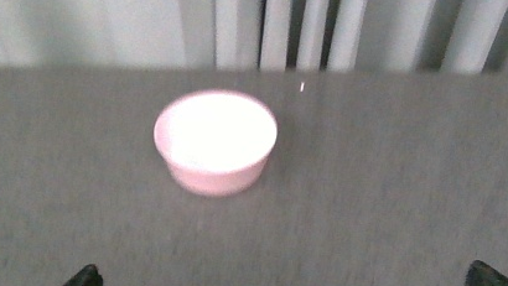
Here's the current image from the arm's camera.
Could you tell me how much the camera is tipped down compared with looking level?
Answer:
approx. 41°
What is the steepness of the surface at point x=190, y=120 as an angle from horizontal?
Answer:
approx. 58°
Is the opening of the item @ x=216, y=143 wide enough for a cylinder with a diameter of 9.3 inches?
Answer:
no
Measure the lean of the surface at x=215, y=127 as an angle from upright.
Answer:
approx. 39°
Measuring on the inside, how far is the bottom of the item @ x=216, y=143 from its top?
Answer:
approx. 1.7 inches
